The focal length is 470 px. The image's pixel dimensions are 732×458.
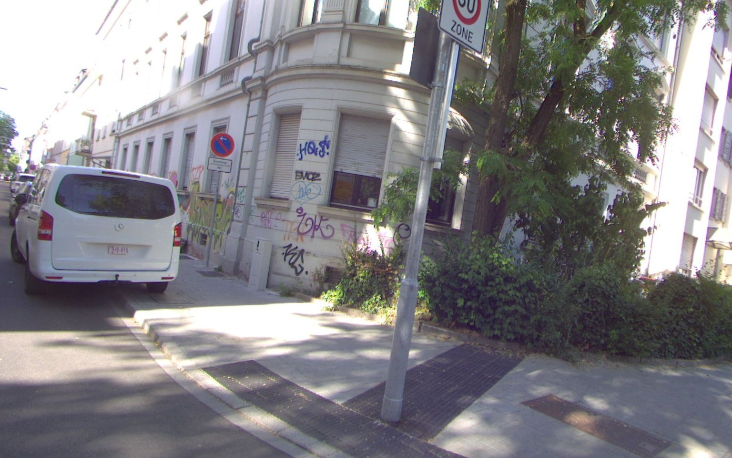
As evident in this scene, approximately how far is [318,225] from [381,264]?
1.92 metres

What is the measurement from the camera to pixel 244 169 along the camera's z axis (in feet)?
37.2

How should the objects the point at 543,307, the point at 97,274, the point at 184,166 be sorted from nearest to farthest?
the point at 97,274 → the point at 543,307 → the point at 184,166

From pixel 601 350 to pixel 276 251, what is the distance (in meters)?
6.16

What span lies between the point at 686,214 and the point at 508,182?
43.4 feet

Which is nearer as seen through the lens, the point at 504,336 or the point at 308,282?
the point at 504,336

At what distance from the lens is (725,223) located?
76.7ft

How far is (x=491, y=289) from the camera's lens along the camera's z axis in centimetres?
693

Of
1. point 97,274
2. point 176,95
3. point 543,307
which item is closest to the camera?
point 97,274

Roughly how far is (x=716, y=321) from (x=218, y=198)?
443 inches

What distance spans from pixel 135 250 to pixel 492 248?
5.22 metres

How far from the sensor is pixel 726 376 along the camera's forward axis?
24.1 ft

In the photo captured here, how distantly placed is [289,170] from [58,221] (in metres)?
4.48

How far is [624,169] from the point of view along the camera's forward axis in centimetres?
921

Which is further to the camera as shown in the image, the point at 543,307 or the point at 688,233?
the point at 688,233

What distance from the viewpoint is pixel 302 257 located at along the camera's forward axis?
30.3ft

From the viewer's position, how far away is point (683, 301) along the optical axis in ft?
25.0

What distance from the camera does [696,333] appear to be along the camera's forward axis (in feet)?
24.7

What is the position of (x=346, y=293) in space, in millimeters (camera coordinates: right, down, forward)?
(-331, 1077, 8217)

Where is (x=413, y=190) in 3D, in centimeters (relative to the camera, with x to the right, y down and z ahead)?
(76, -59, 744)

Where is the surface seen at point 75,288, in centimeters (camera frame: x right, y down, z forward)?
(-479, 95, 801)

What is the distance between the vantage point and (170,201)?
7.31 metres

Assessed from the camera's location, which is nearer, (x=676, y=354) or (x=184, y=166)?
(x=676, y=354)
